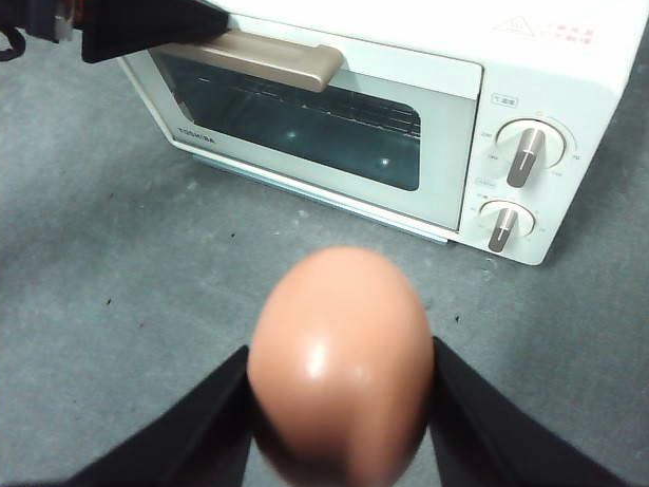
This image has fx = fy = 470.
Prompt: what depth is the reddish-brown egg at <340, 371> at
Response: 92 mm

Prompt: How far off is the point at <403, 258> from whoever took this picture?
Response: 411 mm

Prompt: The point at <547, 8> — depth?
Response: 241 mm

Prompt: What's the depth of the point at <386, 350> in this frame?
Response: 95 mm

